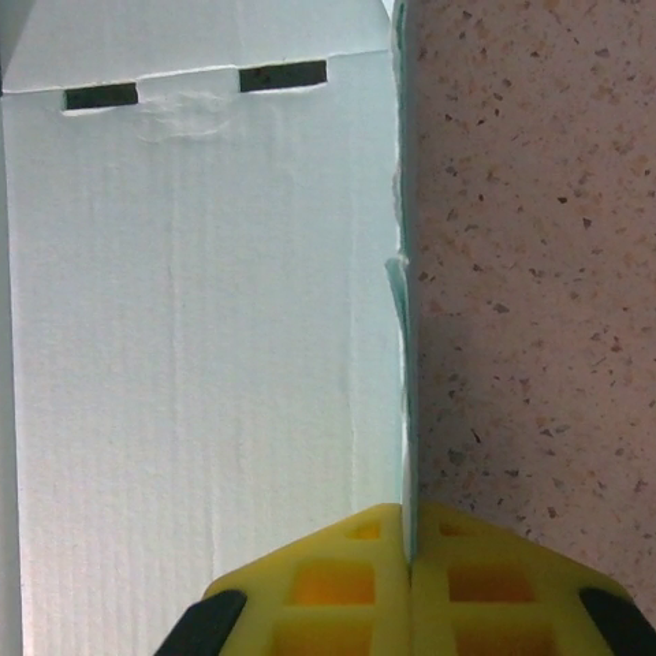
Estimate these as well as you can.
[INFO] the paper box near <211, 324> forward offset from the jaw tips along the tool axis (centimetres): 4.8
[INFO] left-right and up-down from the gripper's centerline to the paper box near <211, 324> (centimetres): left: 4.8, then up: 1.7
